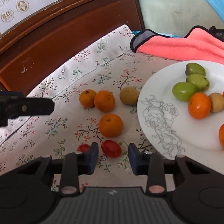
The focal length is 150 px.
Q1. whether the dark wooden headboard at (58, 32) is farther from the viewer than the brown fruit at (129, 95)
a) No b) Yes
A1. b)

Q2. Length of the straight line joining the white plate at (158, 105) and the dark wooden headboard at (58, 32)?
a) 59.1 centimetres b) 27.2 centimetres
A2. b)

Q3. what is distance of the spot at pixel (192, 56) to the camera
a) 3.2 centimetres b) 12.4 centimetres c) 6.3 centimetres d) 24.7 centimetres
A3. d)

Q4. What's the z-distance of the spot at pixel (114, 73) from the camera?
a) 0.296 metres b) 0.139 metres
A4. a)

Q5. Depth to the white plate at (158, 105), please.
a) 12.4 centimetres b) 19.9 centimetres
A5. b)

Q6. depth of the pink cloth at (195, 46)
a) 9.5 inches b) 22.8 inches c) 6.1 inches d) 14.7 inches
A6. a)

